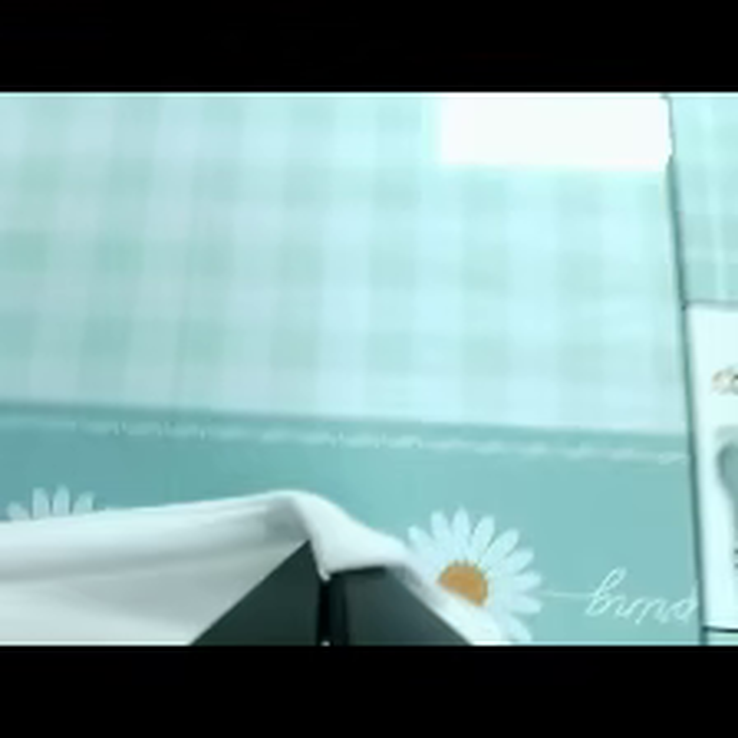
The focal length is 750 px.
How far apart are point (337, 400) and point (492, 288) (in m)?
0.170

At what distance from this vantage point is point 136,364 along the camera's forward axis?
641mm

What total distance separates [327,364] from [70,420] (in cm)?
21.9

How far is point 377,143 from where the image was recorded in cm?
69.9

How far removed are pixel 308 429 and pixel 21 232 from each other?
31.6cm

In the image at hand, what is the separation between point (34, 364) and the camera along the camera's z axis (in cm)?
63.9

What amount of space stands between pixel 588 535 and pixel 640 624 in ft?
0.247

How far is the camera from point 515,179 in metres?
0.687

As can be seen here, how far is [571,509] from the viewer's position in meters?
0.605

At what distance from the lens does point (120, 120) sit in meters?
0.705

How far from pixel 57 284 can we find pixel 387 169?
31.3cm

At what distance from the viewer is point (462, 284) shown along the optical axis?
0.661 m

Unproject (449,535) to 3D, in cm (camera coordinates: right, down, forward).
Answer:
(10.3, 10.0, 59.9)

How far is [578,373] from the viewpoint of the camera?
637 millimetres

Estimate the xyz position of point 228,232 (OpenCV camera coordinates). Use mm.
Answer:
(-82, -159, 675)

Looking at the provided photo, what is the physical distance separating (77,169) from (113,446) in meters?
0.266

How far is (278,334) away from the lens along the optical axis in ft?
2.125

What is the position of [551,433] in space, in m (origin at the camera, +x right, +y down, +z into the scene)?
(0.191, 0.019, 0.622)
